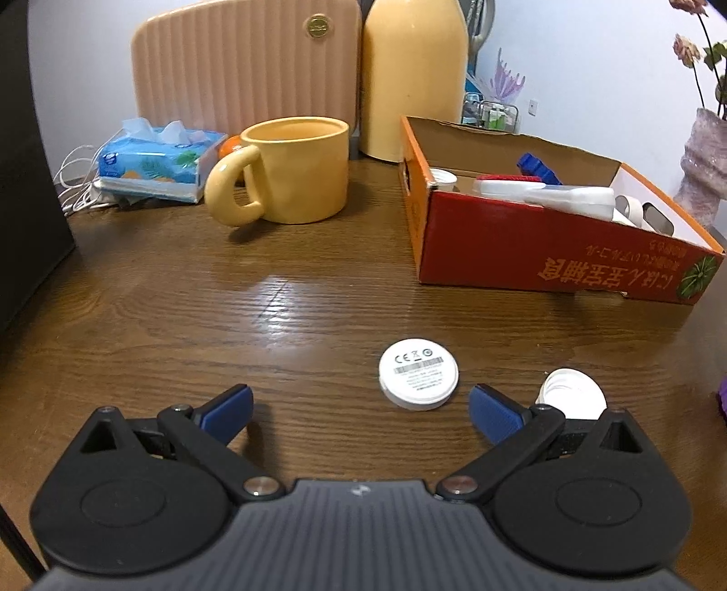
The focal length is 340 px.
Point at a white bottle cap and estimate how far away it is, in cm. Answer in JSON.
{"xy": [417, 372], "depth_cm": 16.6}
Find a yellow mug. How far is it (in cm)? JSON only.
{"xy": [294, 161], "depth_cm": 24.5}
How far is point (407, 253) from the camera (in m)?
0.260
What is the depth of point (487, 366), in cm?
18.2
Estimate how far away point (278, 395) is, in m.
0.164
